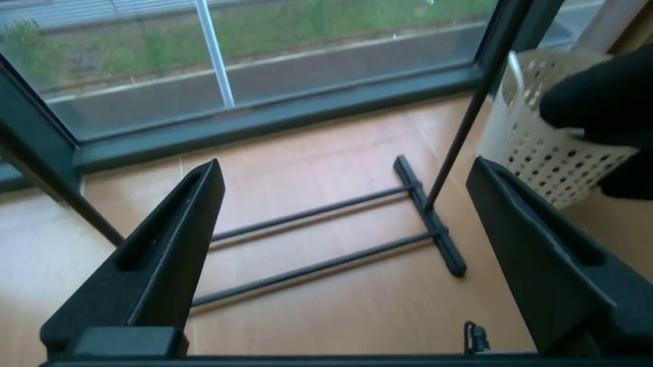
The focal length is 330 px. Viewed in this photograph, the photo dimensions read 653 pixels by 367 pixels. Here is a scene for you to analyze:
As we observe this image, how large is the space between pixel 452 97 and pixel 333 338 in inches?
38.87

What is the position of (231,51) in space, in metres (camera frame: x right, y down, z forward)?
(-0.265, -0.378, 0.938)

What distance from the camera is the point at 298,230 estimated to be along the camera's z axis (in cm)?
92.9

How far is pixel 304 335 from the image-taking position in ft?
2.55

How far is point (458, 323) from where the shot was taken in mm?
813

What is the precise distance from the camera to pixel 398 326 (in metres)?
0.80

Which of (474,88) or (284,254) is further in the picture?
(474,88)

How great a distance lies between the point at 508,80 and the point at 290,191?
66.3cm

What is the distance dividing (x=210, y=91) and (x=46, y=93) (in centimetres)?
41.3

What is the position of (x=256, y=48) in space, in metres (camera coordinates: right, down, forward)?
(-0.196, -0.395, 0.957)

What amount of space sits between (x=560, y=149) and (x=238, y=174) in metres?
0.84

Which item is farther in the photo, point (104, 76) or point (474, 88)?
point (474, 88)

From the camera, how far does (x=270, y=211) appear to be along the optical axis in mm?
954

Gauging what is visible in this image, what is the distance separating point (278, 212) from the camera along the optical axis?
954 mm

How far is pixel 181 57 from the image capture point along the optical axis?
2.970 feet

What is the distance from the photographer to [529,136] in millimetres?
791

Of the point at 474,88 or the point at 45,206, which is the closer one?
the point at 45,206

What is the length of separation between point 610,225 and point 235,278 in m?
1.12

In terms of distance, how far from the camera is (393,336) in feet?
2.59

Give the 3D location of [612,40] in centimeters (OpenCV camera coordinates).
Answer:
(91.8, -46.2, 105.1)

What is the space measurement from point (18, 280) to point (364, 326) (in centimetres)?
84.7
